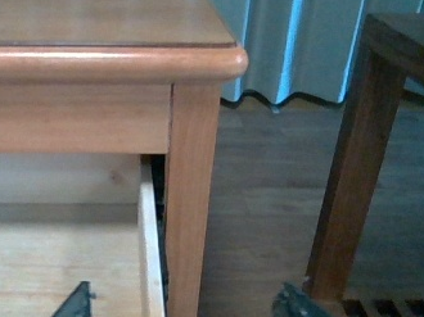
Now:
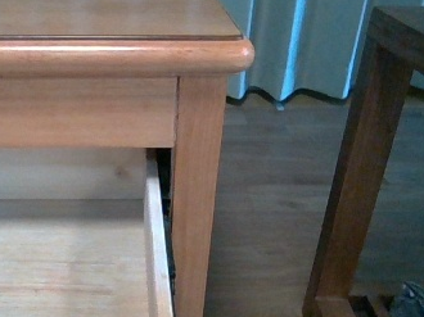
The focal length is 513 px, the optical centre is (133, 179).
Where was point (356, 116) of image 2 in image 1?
[349, 122]
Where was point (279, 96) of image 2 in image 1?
[275, 100]
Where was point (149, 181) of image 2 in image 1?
[143, 186]
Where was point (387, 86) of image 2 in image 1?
[380, 92]
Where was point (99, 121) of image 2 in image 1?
[93, 127]
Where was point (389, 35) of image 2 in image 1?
[383, 42]
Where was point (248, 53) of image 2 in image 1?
[241, 60]
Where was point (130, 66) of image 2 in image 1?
[124, 72]
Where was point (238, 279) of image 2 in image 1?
[232, 282]
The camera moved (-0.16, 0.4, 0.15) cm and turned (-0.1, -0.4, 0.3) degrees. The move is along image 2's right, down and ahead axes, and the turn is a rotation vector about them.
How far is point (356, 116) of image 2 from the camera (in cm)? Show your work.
Same point in image 1: (349, 122)
Lens distortion: small
Without the rotation = (349, 122) rotated by (0.1, 0.4, -0.3) degrees = (353, 120)
Parallax in y = 120 - 116 = 4 px, too small to triangulate
Estimated depth ≈ 61.3 cm
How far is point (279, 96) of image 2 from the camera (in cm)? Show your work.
Same point in image 1: (275, 100)
Lens distortion: small
Without the rotation = (275, 100) rotated by (0.1, 0.4, -0.3) degrees = (278, 98)
Parallax in y = 98 - 96 = 2 px, too small to triangulate
Estimated depth ≈ 156.1 cm
